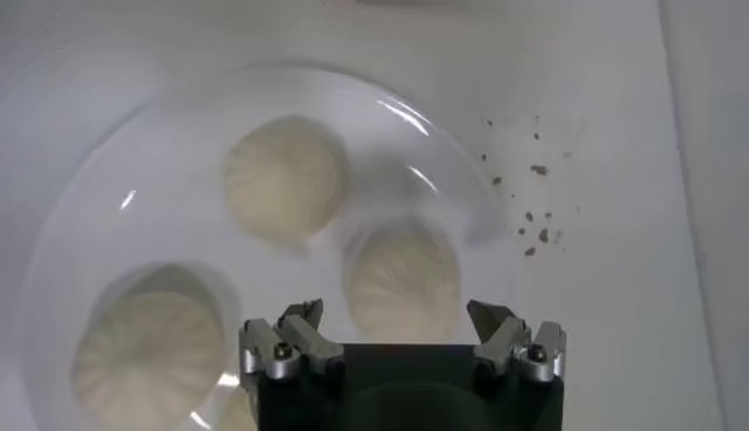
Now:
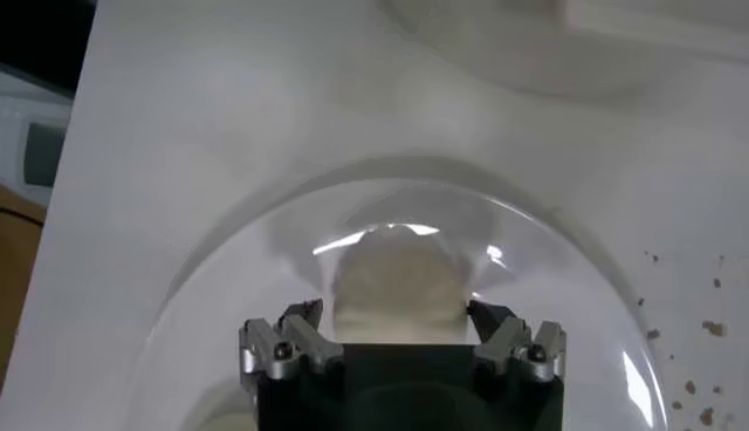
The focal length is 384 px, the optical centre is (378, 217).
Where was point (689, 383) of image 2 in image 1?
[528, 213]
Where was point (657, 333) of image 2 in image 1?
[499, 179]
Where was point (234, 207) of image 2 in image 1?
[116, 122]
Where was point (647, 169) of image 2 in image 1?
[473, 55]
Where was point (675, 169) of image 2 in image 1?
[494, 53]
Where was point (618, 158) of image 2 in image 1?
[449, 49]
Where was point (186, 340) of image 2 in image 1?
[83, 240]
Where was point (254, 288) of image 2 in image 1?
[146, 186]
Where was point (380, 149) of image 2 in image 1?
[249, 58]
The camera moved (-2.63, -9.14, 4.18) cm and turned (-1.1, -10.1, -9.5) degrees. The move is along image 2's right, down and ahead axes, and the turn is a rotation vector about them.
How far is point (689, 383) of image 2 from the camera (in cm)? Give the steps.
In image 1: (528, 213)
Lens distortion: small
Without the rotation = (528, 213) rotated by (1.1, 10.1, 9.5) degrees = (611, 238)
Disparity in y = 238 - 383 = -145 px
Pixels from centre = 238 - 217 = 21 px
Depth = (focal length * move down - pixels from centre * move ahead) / disparity = (384 * (-9.14) - 21 * 4.18) / (-145) = (-3509.76 - 87.78) / (-145) = -3597.54 / (-145) = 24.8 cm
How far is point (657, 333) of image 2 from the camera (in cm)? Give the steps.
In image 1: (499, 179)
Lens distortion: small
Without the rotation = (499, 179) rotated by (1.1, 10.1, 9.5) degrees = (584, 196)
Disparity in y = 196 - 333 = -137 px
Pixels from centre = 196 - 217 = -21 px
Depth = (focal length * move down - pixels from centre * move ahead) / disparity = (384 * (-9.14) - (-21) * 4.18) / (-137) = (-3509.76 - (-87.78)) / (-137) = -3421.98 / (-137) = 25.0 cm
